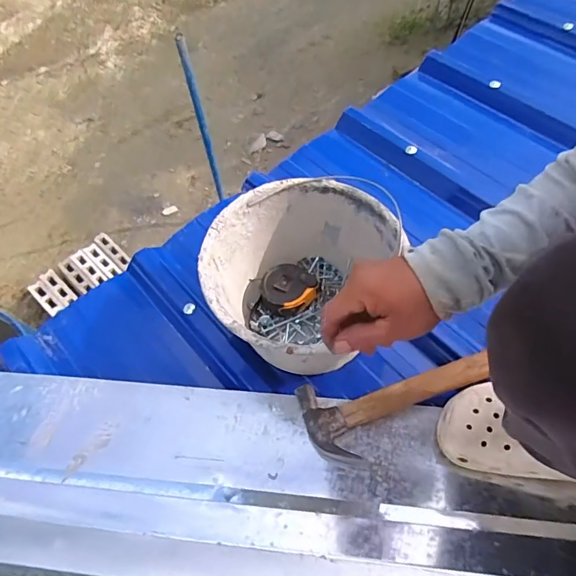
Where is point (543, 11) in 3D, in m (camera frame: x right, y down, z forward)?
(0.586, -0.633, 1.027)

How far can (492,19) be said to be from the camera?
3.348 ft

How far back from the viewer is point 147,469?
1.927ft

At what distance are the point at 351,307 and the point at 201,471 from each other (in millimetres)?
336

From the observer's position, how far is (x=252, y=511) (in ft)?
1.784

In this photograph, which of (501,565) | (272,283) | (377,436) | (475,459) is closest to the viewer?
(501,565)

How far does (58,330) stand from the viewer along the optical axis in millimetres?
727

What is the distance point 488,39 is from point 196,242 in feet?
2.582

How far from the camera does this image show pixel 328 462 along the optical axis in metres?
0.579

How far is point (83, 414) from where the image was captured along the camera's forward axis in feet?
2.072

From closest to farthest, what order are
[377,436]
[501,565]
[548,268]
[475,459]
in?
[548,268]
[501,565]
[475,459]
[377,436]

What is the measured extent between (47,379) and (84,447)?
0.406ft

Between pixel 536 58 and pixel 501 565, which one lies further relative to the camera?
pixel 536 58

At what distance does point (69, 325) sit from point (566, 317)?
714 millimetres

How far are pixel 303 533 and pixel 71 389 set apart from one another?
381mm

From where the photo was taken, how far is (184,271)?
77.5 cm

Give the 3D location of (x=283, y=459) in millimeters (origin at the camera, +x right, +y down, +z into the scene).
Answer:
(-5, 224, 586)

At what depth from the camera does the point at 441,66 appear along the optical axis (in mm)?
958

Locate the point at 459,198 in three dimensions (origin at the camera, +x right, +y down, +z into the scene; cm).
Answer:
(30.6, -16.0, 80.1)

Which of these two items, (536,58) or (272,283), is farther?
(536,58)

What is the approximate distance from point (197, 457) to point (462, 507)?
33.3cm

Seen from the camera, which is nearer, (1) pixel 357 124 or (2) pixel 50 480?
(2) pixel 50 480

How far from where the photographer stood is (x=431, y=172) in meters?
0.826
